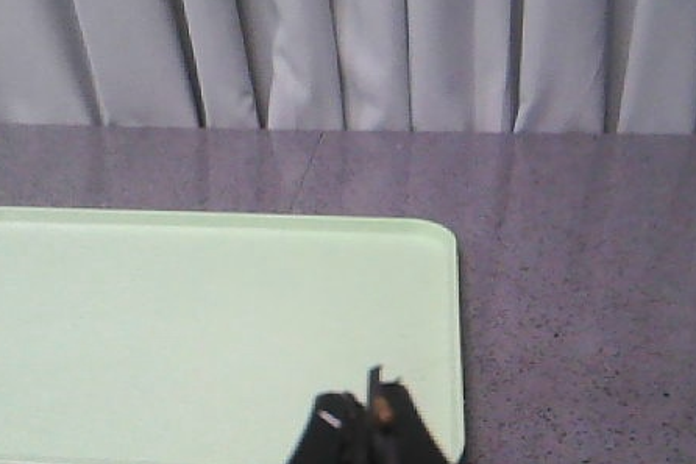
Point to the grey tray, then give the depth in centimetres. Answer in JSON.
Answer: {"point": null, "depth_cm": null}
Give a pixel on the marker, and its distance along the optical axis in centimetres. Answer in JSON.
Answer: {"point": null, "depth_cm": null}
Locate a light-green tray with one point. Answer in JSON.
Answer: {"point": [153, 335]}
